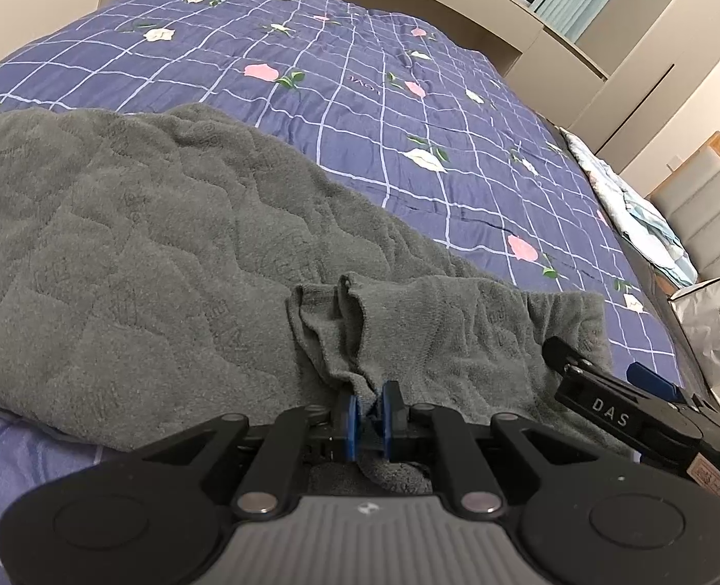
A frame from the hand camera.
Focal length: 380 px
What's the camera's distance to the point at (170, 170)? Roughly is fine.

0.20 meters

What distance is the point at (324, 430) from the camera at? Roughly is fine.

0.10 meters

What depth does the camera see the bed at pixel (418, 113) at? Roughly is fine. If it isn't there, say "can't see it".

0.51 meters

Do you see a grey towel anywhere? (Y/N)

Y

